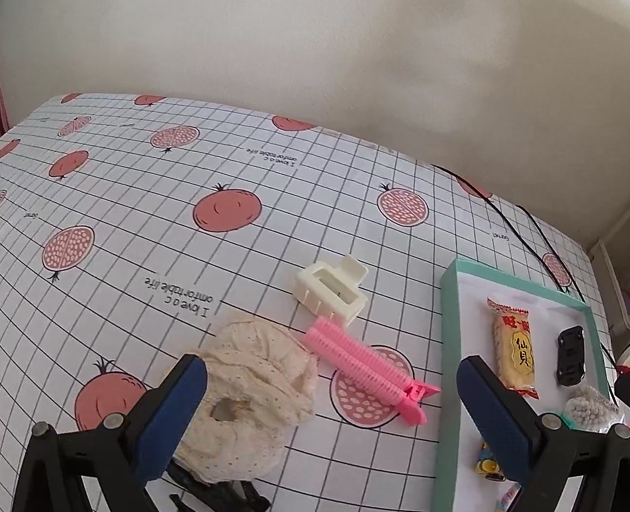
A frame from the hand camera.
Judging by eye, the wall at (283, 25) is 38.1 centimetres from the camera.
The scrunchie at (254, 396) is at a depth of 15.4 centimetres.
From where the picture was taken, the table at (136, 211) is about 27.8 centimetres away.
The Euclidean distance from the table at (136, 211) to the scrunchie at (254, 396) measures 23.7 centimetres.
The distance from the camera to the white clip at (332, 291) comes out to 21.9 centimetres.
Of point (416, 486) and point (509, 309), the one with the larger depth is point (509, 309).
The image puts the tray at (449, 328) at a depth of 23.3 centimetres.
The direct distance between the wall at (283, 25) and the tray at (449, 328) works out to 49.2 centimetres.
